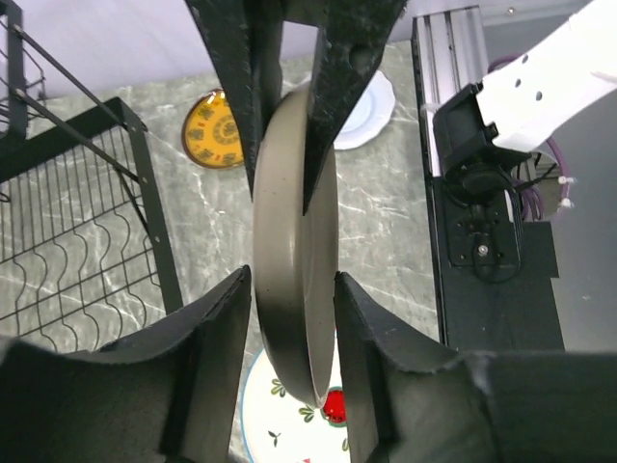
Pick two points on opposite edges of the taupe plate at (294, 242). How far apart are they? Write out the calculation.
Physical size: about 11.3 cm
Edges: (295, 88), (295, 397)
Apparent size = 397 - 88 = 309 px
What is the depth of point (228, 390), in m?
0.108
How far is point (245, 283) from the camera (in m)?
0.135
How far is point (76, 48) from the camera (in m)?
0.629
